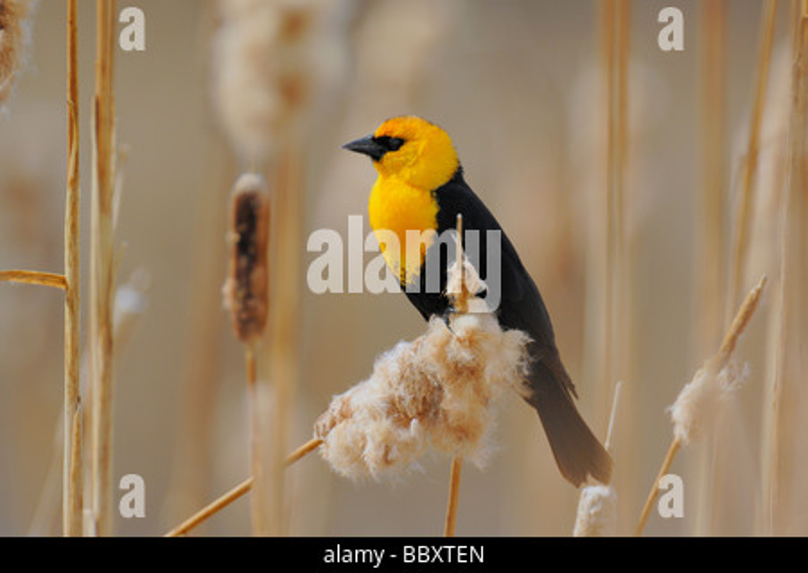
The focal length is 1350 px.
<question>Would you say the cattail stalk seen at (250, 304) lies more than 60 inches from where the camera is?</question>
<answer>No.</answer>
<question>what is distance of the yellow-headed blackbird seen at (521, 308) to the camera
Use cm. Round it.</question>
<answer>79 centimetres.</answer>
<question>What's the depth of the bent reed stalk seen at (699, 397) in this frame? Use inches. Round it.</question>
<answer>26 inches.</answer>
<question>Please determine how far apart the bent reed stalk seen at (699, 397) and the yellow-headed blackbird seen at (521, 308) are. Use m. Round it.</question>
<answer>0.16 metres.</answer>
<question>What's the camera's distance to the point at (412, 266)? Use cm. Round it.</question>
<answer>81 centimetres.</answer>
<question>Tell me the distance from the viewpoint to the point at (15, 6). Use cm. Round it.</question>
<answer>62 centimetres.</answer>
